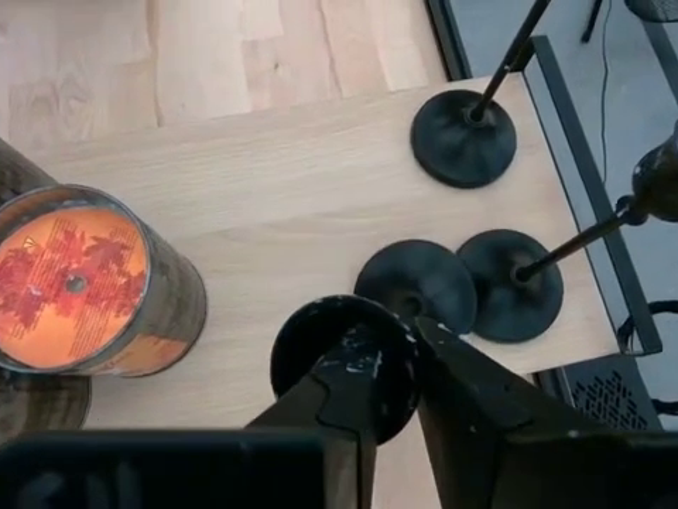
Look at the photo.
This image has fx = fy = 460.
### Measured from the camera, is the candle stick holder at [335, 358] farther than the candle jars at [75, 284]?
no

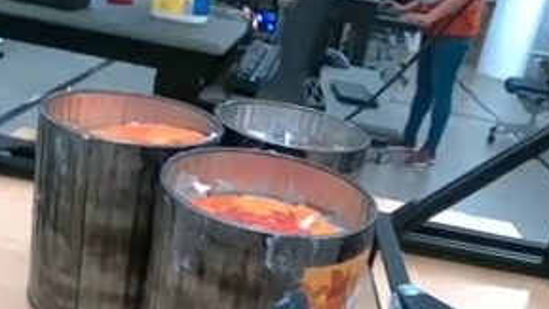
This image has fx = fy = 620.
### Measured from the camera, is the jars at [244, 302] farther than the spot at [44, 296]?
no

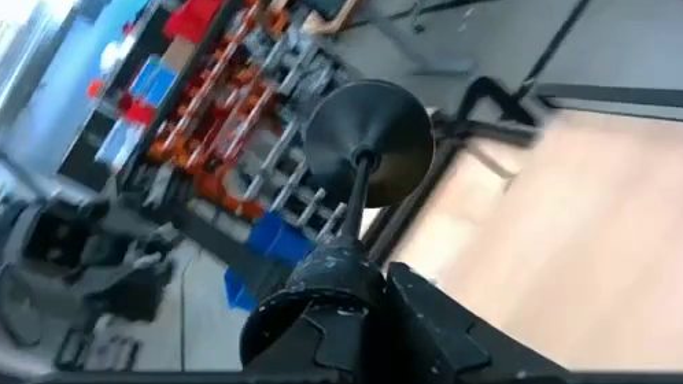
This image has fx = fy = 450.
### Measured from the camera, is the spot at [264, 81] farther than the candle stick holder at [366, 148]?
yes

